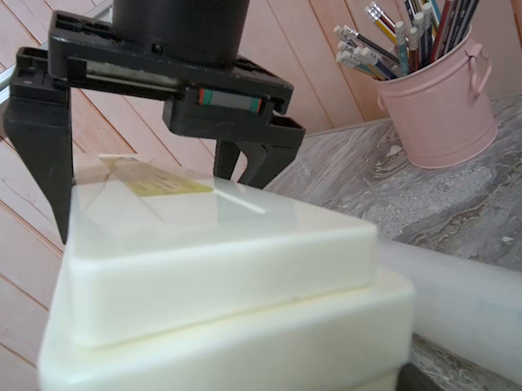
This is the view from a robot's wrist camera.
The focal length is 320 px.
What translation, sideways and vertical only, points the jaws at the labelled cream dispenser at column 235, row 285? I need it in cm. 0.0 left / 4.6 up
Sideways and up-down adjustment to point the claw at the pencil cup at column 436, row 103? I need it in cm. 19.9 right / 2.4 up
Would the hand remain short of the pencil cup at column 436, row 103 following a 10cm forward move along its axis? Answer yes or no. Yes.
